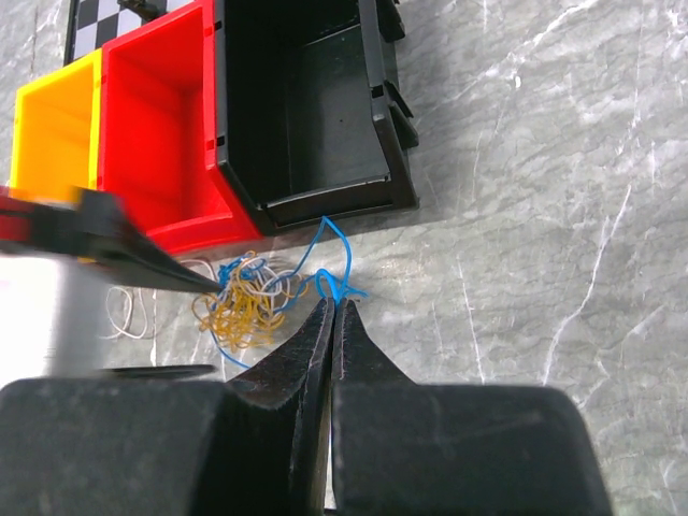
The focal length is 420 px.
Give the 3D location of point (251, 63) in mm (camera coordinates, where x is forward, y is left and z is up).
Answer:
(323, 78, 148)

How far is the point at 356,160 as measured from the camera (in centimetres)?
32.4

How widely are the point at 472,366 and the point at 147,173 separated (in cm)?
31.2

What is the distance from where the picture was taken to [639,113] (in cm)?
25.3

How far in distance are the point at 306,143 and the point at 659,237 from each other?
0.826ft

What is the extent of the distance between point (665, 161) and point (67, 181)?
1.674 ft

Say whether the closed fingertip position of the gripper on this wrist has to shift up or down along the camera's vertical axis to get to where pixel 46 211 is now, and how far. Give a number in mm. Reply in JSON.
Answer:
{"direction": "up", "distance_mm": 38}

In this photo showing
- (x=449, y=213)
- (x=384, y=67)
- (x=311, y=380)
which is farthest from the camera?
(x=449, y=213)

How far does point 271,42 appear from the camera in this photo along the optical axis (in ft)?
1.141

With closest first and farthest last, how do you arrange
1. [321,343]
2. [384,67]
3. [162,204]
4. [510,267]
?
[321,343], [384,67], [510,267], [162,204]

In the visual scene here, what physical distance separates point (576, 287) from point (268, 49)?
11.62 inches

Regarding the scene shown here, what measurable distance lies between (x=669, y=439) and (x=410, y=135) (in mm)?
232

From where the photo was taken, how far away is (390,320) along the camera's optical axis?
298 mm

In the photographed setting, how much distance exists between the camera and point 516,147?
0.917 feet

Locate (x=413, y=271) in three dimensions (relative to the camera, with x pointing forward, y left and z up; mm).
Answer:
(297, -43, -11)

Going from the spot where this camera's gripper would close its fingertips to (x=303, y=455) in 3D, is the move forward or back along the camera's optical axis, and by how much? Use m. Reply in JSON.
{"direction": "back", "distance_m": 0.092}

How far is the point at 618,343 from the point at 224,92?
297 mm

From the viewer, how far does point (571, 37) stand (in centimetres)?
27.5

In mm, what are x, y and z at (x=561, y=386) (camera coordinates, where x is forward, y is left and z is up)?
(250, -125, -78)

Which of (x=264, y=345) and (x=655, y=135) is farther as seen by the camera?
(x=264, y=345)

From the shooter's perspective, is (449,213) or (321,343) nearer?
(321,343)

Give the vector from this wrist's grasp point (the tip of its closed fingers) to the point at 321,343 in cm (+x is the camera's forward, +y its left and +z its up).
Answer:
(-4.9, 0.2, -0.2)

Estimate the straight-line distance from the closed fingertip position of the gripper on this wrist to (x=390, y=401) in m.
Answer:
0.117

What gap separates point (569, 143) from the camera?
0.266 meters

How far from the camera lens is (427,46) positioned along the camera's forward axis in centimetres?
31.6

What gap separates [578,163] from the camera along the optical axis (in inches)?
10.33
